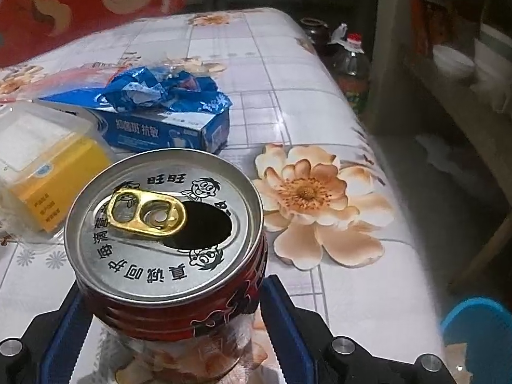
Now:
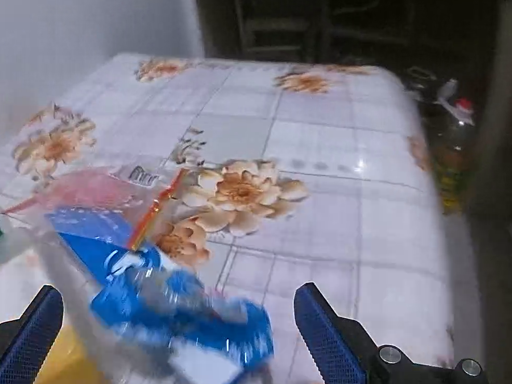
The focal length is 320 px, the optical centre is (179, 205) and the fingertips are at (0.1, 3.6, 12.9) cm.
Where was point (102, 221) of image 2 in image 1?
[85, 85]
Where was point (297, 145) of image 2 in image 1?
[211, 48]
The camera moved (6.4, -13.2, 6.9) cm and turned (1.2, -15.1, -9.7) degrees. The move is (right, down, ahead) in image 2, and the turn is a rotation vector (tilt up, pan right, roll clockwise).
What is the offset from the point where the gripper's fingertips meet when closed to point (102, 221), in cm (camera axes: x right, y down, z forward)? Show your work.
Match in image 1: (85, 85)
Lens distortion: too large to triangulate
Estimated depth ≈ 23.7 cm
Right of the camera ≈ -5.9 cm
Down from the camera ≈ 1.2 cm
Offset = (right, down, depth) - fingertips = (-5.9, 1.2, 23.7) - (0.1, 3.6, 12.9) = (-6.0, -2.4, 10.8) cm
Would the fingertips close on that exact spot? no
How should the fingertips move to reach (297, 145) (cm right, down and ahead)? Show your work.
Match in image 1: (211, 48)
Lens distortion: too large to triangulate
Estimated depth ≈ 32.1 cm
Right of the camera ≈ 12.5 cm
Down from the camera ≈ -6.4 cm
Offset = (right, down, depth) - fingertips = (12.5, -6.4, 32.1) - (0.1, 3.6, 12.9) = (12.4, -10.0, 19.2) cm
Would the fingertips close on that exact spot? no
